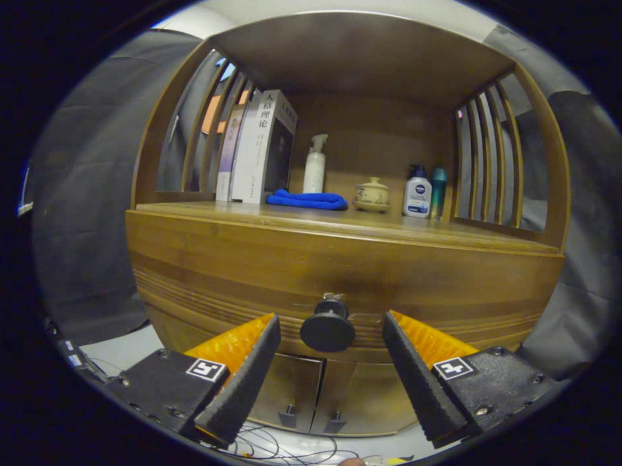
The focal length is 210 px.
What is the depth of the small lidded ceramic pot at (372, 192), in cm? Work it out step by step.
Actual size ≈ 9.0 cm
Edge pixels: (355, 192), (389, 196)
Size in the image = √((389 − 355)² + (196 − 192)²) = 34 px
Distance from the camera = focal length × actual size ÷ size in the image = 210 × 9.0 ÷ 34 = 55.6 cm
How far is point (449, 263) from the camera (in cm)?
14.4
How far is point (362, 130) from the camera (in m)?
0.567
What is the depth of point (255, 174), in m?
0.405
